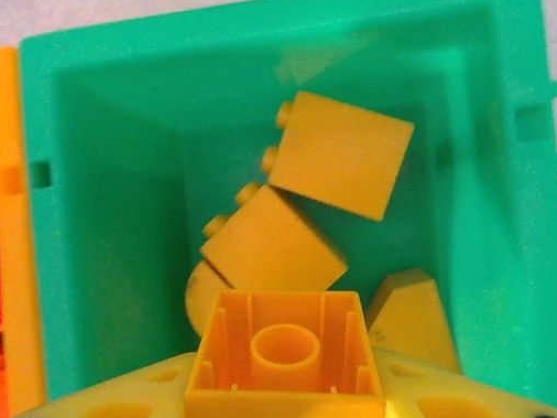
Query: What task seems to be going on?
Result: A gripper seems to be picking toy bricks from a bin or placing them into it.
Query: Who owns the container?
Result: The photo can't show that.
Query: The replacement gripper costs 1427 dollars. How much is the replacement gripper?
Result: 1427 dollars
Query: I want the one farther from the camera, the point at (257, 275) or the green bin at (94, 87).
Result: The point at (257, 275) sits farther back.
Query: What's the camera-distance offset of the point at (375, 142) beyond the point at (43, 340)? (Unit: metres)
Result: It's 0.029m farther away.
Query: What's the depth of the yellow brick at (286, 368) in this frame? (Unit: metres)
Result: The camera is 0.078m from the yellow brick at (286, 368).
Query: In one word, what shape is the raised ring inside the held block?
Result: Round
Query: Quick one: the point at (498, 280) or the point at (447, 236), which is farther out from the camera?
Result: My answer is the point at (447, 236).
